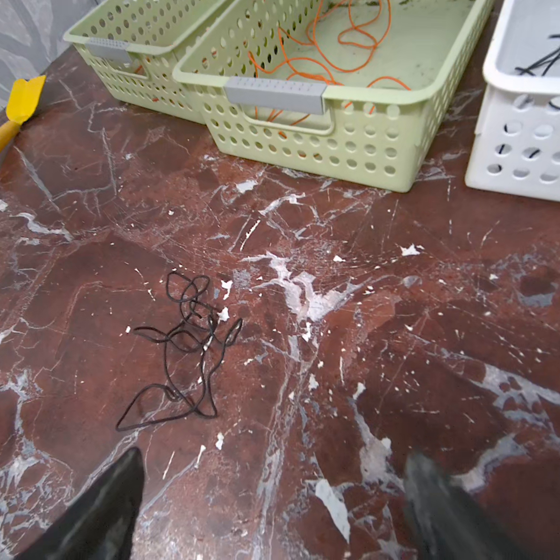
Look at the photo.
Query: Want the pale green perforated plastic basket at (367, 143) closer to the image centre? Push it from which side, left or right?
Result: right
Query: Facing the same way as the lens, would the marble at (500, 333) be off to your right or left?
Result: right
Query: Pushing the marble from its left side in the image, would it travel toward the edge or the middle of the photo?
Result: the edge
